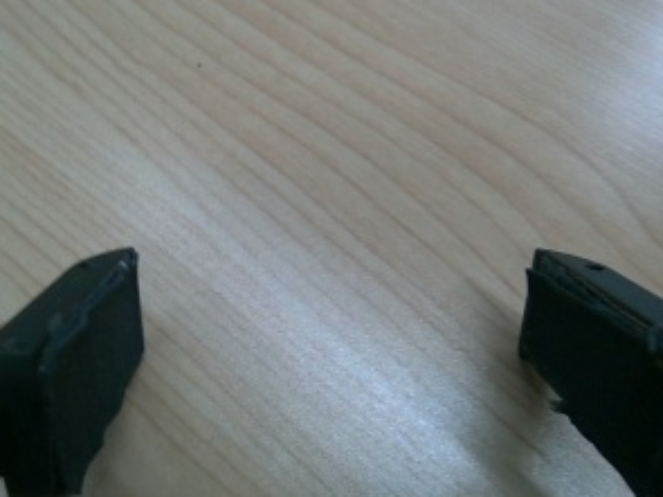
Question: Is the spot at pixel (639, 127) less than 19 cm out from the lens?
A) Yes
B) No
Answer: A) Yes

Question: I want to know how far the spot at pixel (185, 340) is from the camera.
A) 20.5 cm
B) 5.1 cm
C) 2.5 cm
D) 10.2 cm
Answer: D) 10.2 cm

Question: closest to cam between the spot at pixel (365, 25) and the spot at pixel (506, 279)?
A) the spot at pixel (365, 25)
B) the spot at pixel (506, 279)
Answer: B) the spot at pixel (506, 279)

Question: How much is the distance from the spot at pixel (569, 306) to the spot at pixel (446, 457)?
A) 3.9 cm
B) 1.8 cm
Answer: A) 3.9 cm

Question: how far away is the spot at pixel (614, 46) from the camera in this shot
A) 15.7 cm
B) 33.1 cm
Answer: A) 15.7 cm

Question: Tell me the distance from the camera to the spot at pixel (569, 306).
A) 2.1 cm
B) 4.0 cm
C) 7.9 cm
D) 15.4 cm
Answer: C) 7.9 cm

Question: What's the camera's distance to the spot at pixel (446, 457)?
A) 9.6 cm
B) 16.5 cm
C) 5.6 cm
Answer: A) 9.6 cm

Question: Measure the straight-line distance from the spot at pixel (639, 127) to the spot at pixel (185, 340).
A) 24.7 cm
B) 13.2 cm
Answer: B) 13.2 cm

